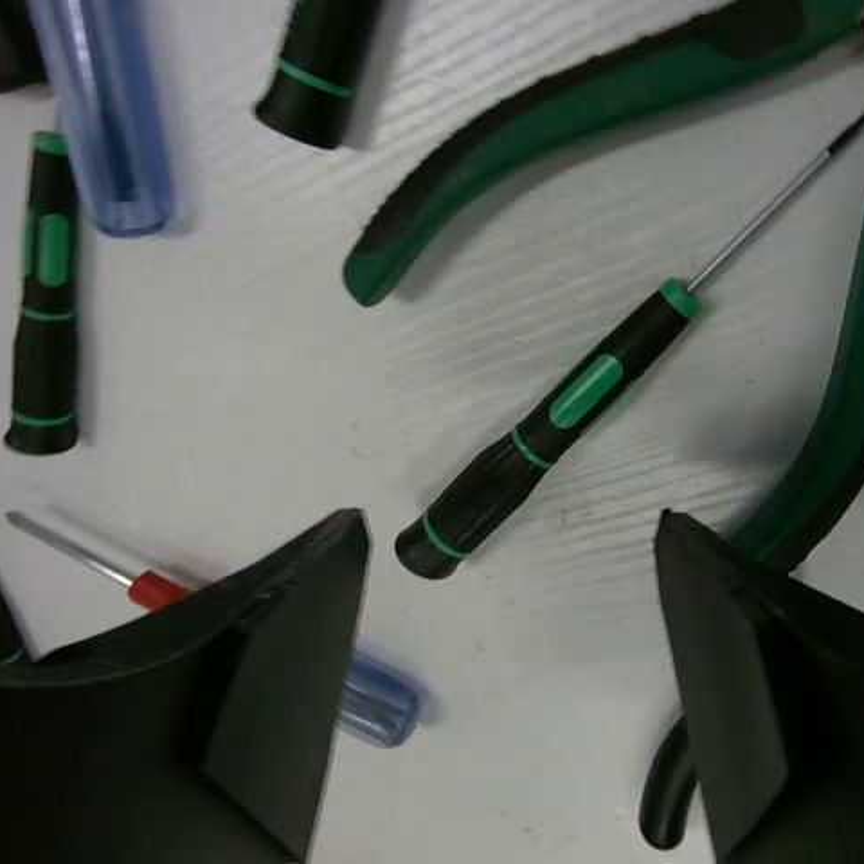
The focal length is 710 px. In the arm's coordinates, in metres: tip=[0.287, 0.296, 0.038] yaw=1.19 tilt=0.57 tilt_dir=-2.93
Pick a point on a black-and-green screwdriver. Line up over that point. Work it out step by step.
Black-and-green screwdriver: pixel (508, 468)
Where the gripper would land: (540, 483)
Error right in the image ≈ -0.007 m
Error up in the image ≈ 0.005 m
Image right, in the arm's axes = (cos(yaw), sin(yaw)) = (cos(1.19), sin(1.19)) = (0.372, 0.928)
Image up, in the arm's axes = (-sin(yaw), cos(yaw)) = (-0.928, 0.372)
Move = error right × image right + error up × image up = -0.007 × (0.372, 0.928) + 0.005 × (-0.928, 0.372) = (-0.007, -0.005) m
Goal = tip + move = (0.287, 0.296) + (-0.007, -0.005) = (0.280, 0.291) m
Distance to move = √((-0.007)² + (-0.005)²) = 0.009 m
Lined up to begin with (within 0.02 m)? 0.009 < 0.02, so yes
